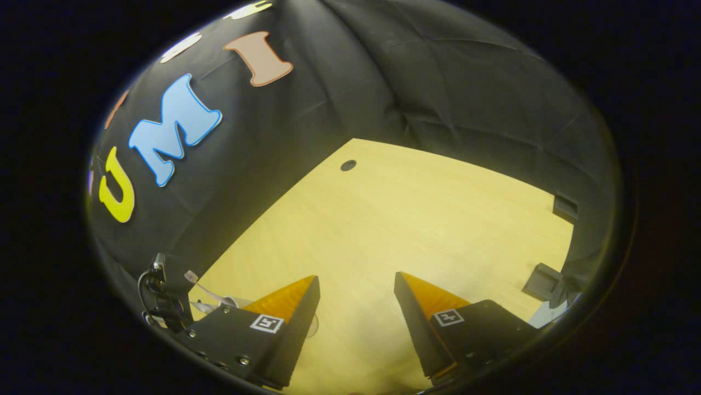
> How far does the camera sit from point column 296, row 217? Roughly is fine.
About 21 inches.
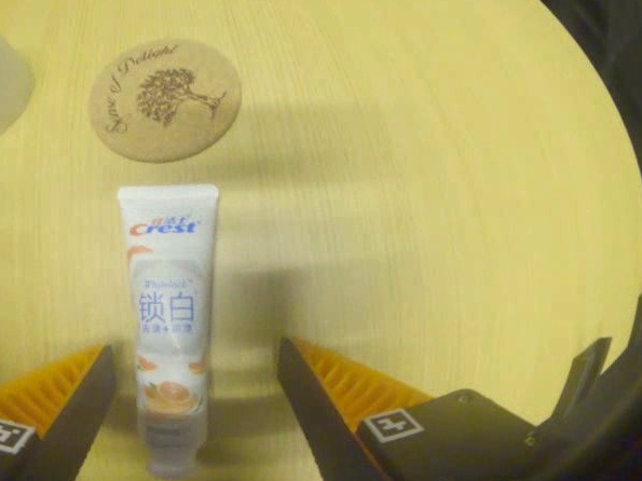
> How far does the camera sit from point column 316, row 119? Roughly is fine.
About 8 inches.
